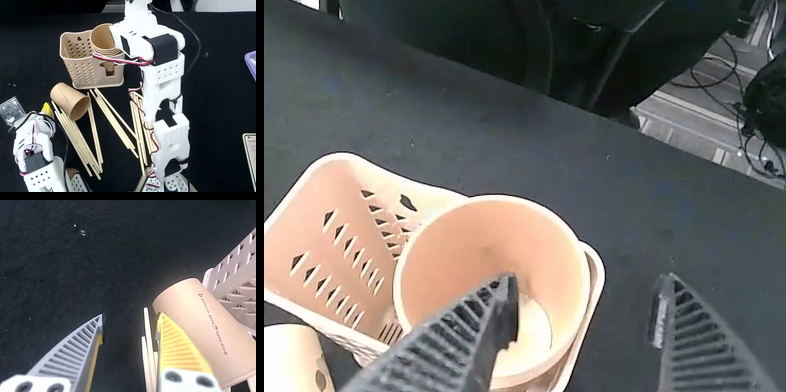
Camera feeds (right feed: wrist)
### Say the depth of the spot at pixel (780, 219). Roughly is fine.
39 centimetres

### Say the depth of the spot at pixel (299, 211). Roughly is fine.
23 centimetres

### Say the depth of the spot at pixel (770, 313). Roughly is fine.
35 centimetres

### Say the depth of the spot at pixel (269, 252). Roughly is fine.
22 centimetres

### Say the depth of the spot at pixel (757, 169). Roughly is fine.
101 centimetres

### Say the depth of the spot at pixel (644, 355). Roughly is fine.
34 centimetres

